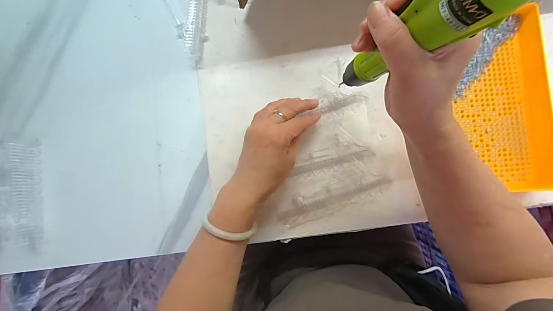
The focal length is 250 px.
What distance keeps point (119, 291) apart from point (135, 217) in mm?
846

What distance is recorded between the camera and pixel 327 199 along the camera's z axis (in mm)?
366

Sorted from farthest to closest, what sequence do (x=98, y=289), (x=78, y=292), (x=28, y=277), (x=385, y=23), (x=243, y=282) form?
1. (x=98, y=289)
2. (x=78, y=292)
3. (x=28, y=277)
4. (x=243, y=282)
5. (x=385, y=23)

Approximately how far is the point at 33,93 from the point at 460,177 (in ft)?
1.982

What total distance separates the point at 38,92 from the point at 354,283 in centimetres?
56.3

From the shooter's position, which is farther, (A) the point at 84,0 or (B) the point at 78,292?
(B) the point at 78,292

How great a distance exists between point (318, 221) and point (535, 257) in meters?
0.221

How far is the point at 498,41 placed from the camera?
35.2cm

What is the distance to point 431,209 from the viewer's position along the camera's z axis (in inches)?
11.33

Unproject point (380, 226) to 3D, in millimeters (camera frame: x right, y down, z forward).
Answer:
(148, 101, 361)

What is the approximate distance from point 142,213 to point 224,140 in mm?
173

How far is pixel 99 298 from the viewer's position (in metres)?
0.915

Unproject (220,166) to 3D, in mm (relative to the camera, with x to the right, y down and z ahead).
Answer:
(-83, 16, 379)

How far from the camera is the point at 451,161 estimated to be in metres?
0.234

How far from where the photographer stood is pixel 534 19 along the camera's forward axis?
33.1 cm

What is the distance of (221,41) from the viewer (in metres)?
0.396

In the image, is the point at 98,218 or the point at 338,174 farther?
the point at 98,218

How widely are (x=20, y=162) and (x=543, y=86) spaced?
0.740 metres

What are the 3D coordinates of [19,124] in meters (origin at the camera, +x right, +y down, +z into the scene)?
(-0.408, -0.050, 0.403)

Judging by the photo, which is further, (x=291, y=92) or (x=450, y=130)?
(x=291, y=92)

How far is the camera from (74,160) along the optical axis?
41.4cm

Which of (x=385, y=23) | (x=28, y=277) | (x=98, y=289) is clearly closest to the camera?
(x=385, y=23)

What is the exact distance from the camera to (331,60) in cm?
38.0
